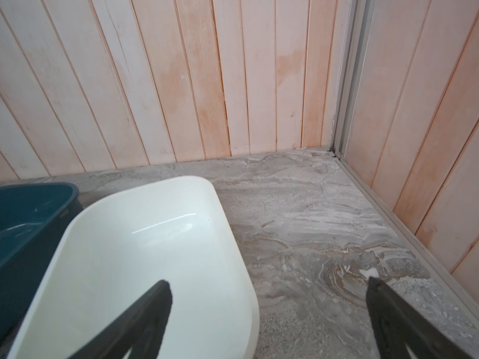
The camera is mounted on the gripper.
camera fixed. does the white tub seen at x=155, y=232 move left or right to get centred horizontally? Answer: Right
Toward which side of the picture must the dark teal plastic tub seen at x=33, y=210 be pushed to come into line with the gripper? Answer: Right
